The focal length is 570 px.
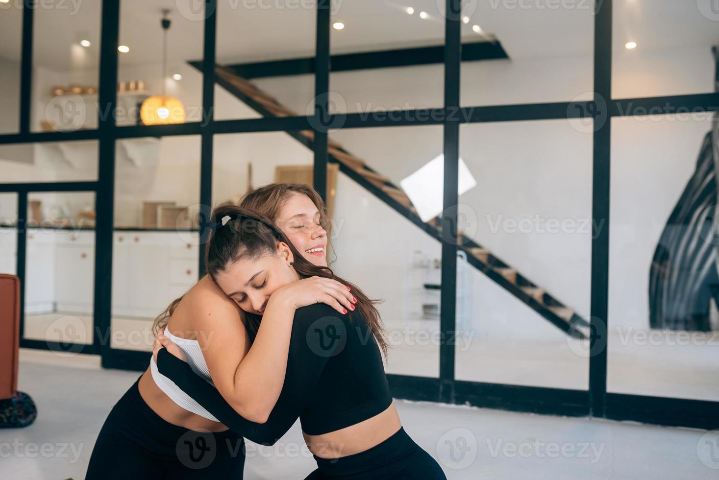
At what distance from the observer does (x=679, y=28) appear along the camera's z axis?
3.55m

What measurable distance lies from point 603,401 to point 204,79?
3721 mm

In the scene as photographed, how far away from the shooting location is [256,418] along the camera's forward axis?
1208 mm

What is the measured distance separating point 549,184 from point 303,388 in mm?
2971

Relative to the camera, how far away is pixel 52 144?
507cm

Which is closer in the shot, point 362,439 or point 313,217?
point 362,439

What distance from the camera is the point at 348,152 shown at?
4.15 metres

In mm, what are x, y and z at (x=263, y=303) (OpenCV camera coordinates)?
(-224, 149, 1328)

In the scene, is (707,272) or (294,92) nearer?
(707,272)

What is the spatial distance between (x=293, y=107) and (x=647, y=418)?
3213mm

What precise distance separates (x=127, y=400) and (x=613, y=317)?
118 inches

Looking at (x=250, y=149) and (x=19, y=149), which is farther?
(x=19, y=149)

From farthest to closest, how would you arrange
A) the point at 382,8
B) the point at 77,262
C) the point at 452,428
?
the point at 77,262, the point at 382,8, the point at 452,428

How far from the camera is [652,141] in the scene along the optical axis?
11.7ft

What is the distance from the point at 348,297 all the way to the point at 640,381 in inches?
117

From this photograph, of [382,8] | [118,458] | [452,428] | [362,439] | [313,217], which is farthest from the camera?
[382,8]

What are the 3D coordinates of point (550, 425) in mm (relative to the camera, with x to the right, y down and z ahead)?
(1140, 1113, 3393)

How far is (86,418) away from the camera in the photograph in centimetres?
337

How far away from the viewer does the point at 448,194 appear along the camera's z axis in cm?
390

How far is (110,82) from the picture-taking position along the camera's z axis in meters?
4.77

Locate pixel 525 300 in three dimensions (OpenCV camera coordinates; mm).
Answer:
(1108, 407, 3783)

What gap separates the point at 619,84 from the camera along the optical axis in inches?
142

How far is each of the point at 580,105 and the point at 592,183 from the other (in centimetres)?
51
